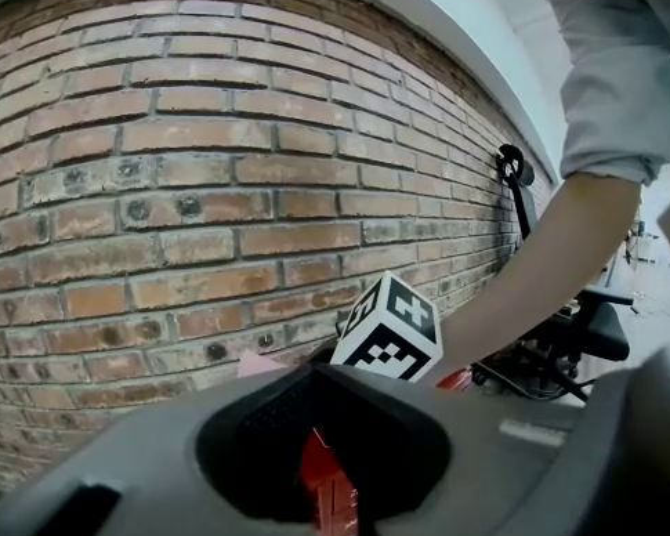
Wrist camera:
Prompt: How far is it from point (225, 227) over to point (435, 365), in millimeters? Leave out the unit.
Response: 322

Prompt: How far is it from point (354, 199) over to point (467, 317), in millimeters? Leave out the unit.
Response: 301

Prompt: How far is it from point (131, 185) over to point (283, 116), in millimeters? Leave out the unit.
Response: 269

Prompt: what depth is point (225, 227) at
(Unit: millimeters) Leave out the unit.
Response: 287

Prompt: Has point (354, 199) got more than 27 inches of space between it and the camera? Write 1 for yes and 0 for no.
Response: 0

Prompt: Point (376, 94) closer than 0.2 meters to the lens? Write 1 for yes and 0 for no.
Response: 0

